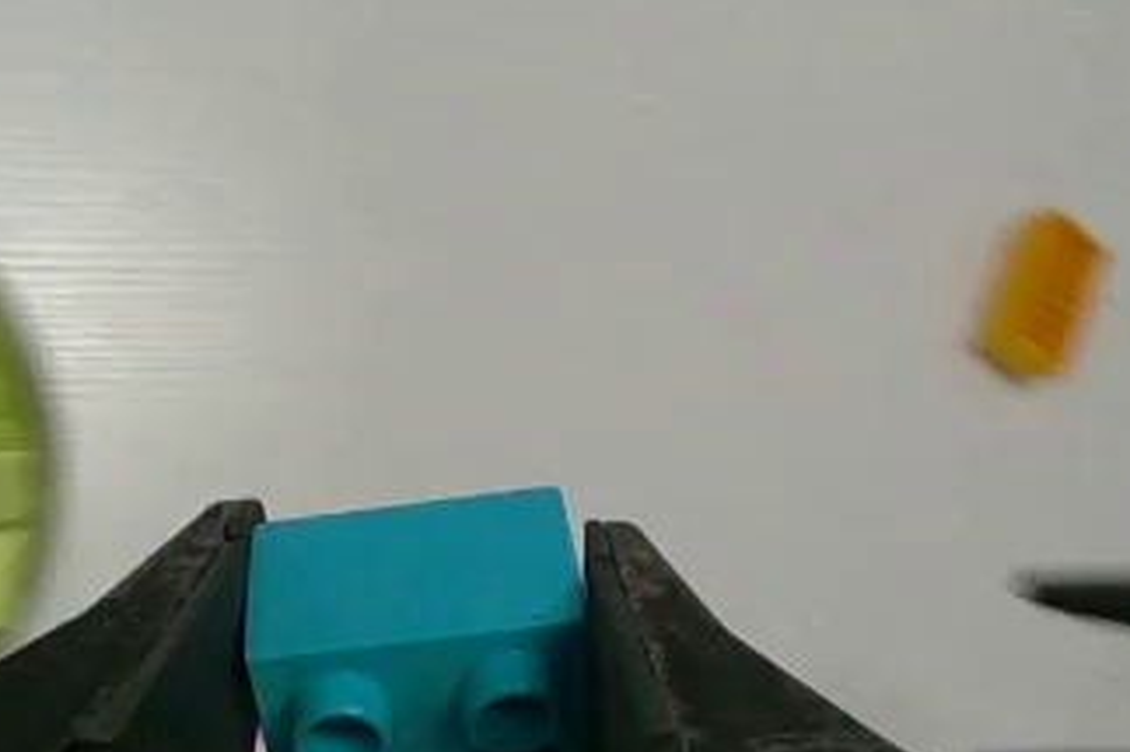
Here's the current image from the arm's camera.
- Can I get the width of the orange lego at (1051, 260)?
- approx. 1.6 in
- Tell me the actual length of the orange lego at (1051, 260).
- approx. 2.7 in
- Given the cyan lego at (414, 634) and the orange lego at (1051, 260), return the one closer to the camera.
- the cyan lego
